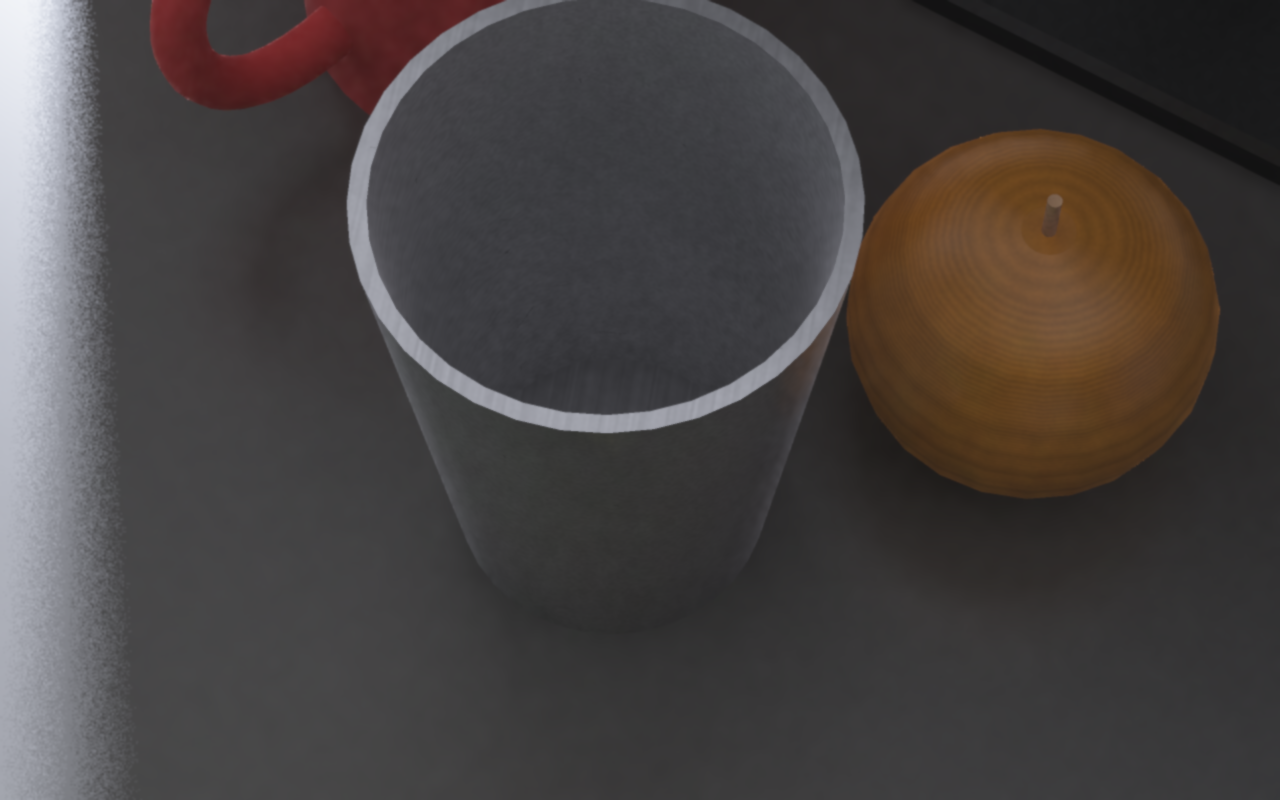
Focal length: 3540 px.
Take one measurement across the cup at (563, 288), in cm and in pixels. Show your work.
Physical span ≈ 7.7 cm
Endpoints: (347, 211), (815, 378)
Span in pixels = √((815 - 347)² + (378 - 211)²) = 497 px
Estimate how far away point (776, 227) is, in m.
0.587
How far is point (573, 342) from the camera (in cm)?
64.2
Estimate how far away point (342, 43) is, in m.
0.655
